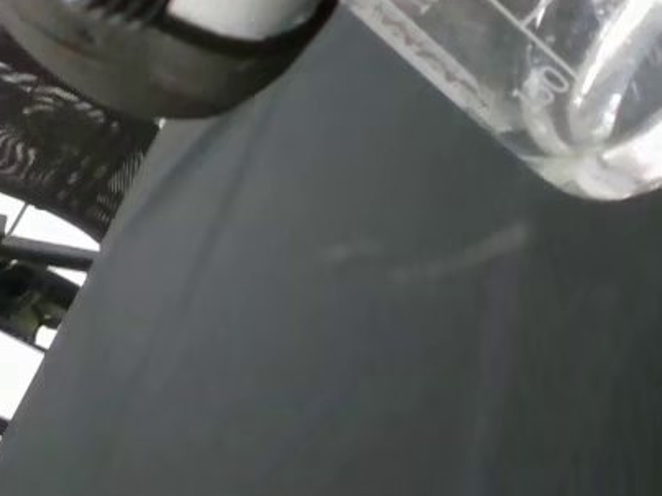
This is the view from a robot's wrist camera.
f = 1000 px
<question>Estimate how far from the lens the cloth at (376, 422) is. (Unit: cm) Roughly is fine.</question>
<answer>23</answer>
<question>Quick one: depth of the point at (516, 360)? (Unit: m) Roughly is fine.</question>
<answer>0.20</answer>
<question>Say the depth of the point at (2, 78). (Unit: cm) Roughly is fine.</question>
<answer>244</answer>
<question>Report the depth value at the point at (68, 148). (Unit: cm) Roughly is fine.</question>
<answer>246</answer>
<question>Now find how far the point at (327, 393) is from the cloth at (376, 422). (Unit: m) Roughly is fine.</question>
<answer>0.03</answer>
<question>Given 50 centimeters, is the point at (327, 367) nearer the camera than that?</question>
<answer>yes</answer>
